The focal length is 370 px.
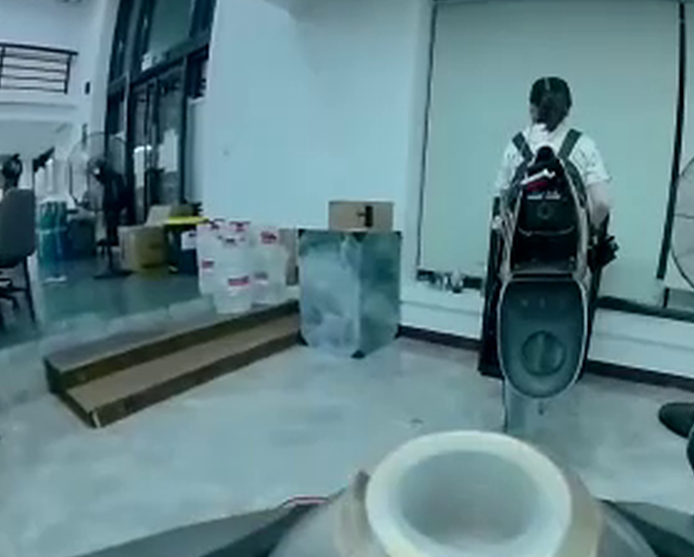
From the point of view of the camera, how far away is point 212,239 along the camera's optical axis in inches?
113.55

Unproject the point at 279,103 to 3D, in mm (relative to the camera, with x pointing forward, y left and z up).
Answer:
(3318, 635, 1544)

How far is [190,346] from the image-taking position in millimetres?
2388

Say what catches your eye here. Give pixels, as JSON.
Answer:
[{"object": "white lid", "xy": [468, 513]}]

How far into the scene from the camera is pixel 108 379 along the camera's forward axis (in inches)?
75.82

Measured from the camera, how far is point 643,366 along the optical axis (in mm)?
1805

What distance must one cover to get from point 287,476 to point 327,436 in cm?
29.8

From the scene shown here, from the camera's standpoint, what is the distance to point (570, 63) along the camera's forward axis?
2.051 m

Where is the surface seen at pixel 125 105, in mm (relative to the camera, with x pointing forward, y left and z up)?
(5578, 3509, 2657)

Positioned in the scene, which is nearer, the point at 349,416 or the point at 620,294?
the point at 349,416

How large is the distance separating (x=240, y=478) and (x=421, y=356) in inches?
58.06

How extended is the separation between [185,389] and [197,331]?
508mm

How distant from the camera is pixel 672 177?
1.759 meters

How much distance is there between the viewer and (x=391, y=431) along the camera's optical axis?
1594 mm

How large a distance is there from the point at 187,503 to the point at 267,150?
9.761ft

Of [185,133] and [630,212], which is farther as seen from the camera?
[185,133]

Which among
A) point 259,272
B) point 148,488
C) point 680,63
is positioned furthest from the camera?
point 259,272

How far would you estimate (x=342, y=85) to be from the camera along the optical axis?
2924 millimetres
